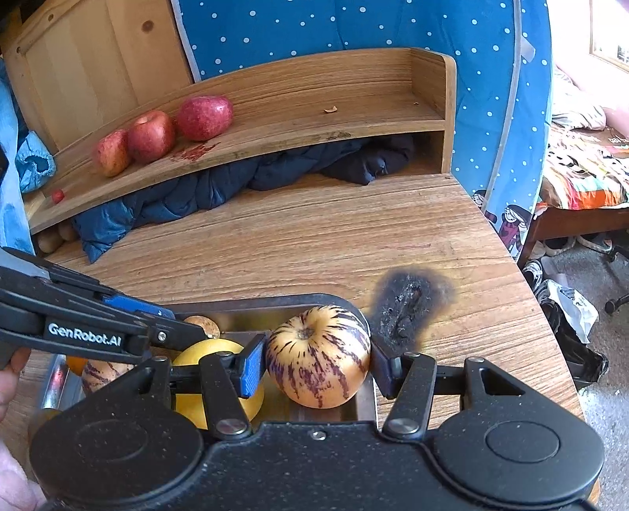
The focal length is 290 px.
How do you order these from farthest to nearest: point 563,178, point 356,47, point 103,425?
point 563,178 → point 356,47 → point 103,425

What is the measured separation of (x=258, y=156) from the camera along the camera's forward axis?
1.032ft

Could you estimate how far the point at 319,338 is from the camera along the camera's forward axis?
0.116 metres

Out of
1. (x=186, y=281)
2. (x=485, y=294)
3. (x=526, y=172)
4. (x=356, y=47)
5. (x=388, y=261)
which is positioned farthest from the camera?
(x=526, y=172)

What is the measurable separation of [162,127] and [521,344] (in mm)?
420

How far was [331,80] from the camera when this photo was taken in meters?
0.317

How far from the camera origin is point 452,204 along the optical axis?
27.2 centimetres

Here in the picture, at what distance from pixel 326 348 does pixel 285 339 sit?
0.019 m

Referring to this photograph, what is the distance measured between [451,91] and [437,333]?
23.9cm

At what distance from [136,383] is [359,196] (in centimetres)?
27.5

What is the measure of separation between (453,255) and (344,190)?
143mm

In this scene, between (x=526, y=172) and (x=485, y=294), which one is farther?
(x=526, y=172)

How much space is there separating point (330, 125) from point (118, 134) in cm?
27.9

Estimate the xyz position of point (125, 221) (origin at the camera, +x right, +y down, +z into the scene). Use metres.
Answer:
(-0.255, -0.066, 0.327)

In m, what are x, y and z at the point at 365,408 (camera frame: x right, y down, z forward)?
(0.027, 0.076, 0.150)

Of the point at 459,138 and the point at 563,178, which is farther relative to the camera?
the point at 563,178

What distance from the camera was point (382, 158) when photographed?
0.306m

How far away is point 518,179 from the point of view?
366 mm

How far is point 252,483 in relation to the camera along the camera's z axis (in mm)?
41

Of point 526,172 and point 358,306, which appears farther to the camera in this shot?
point 526,172

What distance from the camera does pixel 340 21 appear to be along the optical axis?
269mm

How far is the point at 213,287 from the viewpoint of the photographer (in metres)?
0.250

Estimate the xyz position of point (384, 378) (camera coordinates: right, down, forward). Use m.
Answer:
(0.025, 0.040, 0.105)
